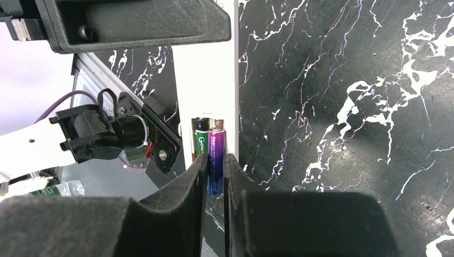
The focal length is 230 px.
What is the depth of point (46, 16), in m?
0.105
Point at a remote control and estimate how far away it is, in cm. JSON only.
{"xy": [206, 80], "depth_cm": 13.2}
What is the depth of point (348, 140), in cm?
25.9
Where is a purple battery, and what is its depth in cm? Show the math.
Position in the image: (217, 155)
Edges: (215, 195), (216, 120)
Span in the image = sqrt((216 - 215)^2 + (195 - 120)^2) = 75 px
True span: about 4.8 cm
Distance = focal length * true span / span in the image = 230 * 4.8 / 75 = 14.7 cm
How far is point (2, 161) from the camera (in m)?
0.300
